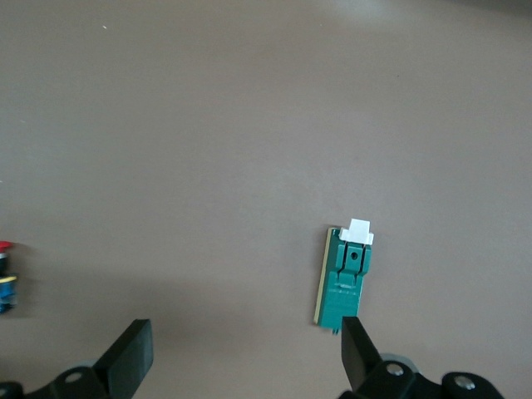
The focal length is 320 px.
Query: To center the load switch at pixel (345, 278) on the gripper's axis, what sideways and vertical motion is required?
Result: 9.9 centimetres to the right, 4.5 centimetres down
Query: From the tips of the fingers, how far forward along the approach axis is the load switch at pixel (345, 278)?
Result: 20.8 centimetres
